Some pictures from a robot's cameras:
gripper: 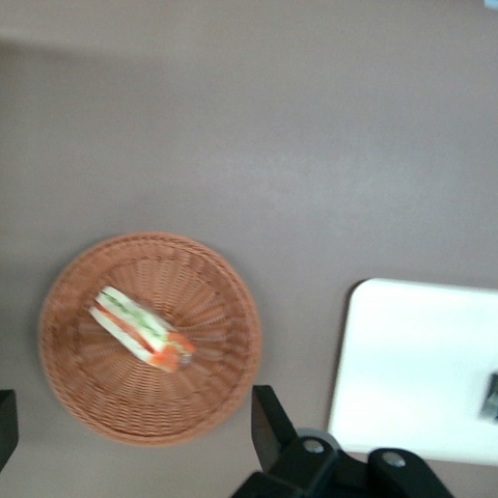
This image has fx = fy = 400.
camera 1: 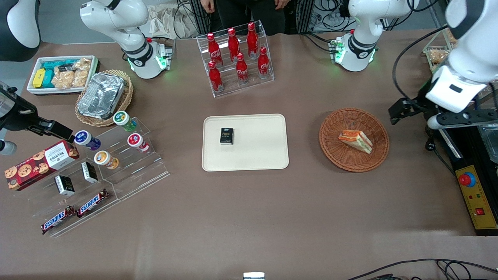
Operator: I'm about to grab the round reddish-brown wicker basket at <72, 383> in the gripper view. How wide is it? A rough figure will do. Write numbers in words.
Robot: twelve inches
